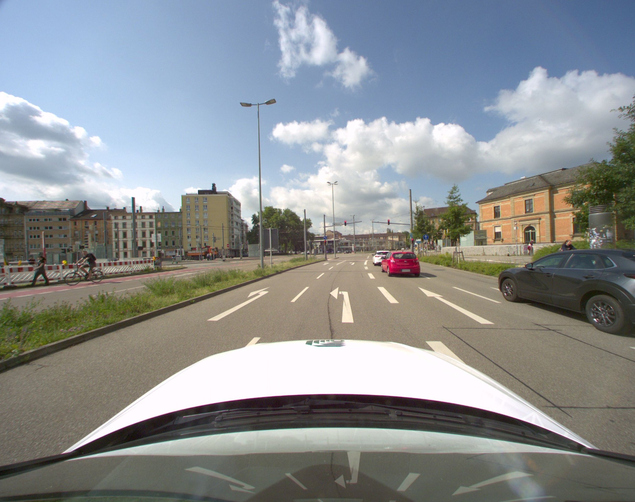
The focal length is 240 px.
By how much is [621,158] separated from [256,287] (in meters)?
12.2

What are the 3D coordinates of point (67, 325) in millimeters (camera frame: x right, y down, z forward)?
(-4832, 1421, 4513)

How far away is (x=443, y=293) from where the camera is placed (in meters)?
8.12

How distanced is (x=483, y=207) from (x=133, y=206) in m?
60.9

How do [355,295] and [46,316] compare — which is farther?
[355,295]

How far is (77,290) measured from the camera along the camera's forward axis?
10.9 metres

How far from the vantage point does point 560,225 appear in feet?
129

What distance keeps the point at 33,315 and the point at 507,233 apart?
198ft

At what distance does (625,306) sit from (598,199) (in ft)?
16.9

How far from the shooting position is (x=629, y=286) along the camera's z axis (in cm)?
391

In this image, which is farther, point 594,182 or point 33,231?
point 33,231

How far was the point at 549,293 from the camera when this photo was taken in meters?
5.51

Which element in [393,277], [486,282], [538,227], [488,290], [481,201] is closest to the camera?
[488,290]

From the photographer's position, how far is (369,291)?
862 centimetres

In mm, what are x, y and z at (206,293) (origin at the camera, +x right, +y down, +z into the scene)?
(-3901, 1454, 8011)

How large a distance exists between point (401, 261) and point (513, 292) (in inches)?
250

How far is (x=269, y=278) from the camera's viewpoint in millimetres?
13072

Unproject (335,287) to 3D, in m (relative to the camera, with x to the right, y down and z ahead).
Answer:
(0.56, 1.52, 9.51)

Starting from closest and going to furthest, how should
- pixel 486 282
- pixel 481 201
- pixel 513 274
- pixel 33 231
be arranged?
pixel 513 274
pixel 486 282
pixel 481 201
pixel 33 231

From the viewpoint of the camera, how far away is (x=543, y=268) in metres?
5.76

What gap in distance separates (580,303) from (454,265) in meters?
13.9

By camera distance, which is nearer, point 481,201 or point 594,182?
point 594,182

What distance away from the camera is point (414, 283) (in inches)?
422
